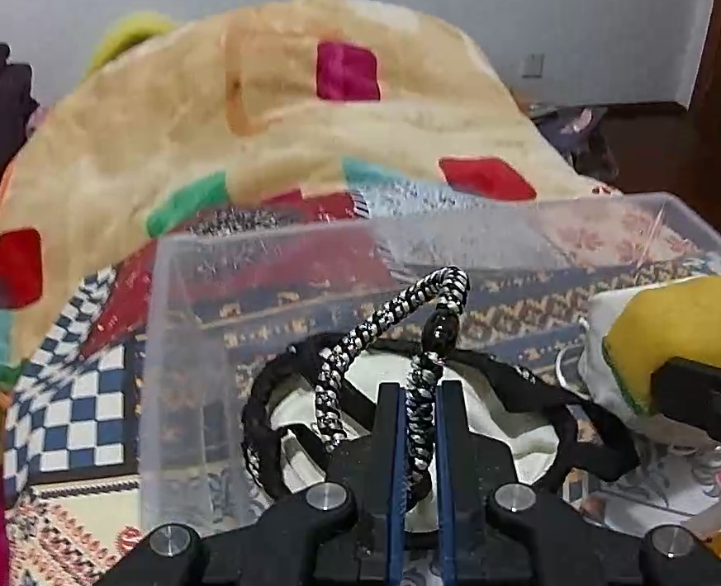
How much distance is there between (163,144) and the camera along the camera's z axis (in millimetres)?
545

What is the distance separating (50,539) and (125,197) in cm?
41.8

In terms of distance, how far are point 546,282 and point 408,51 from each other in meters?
0.492

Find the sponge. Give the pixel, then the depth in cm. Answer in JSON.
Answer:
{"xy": [696, 332], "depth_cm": 12.3}

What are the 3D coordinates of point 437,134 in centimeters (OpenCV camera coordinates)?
(8.9, -18.9, 58.0)

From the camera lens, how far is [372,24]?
25.05 inches

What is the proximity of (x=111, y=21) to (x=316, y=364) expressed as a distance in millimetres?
1369

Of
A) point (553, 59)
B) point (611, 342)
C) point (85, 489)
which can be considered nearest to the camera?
point (611, 342)

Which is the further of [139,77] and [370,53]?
[370,53]

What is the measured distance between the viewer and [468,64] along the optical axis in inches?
27.14

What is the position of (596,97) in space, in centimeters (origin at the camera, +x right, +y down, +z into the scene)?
(93.9, -79.1, 178.1)

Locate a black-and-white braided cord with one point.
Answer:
(399,315)

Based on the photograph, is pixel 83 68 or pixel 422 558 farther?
pixel 83 68

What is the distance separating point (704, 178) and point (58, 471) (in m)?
2.011

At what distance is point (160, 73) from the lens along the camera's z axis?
0.563 m

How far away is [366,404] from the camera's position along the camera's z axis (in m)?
0.183

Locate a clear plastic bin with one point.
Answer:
(192, 332)

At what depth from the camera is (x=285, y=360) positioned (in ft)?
0.655

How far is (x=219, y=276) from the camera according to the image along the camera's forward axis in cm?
20.7

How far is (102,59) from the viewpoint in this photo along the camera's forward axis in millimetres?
1166
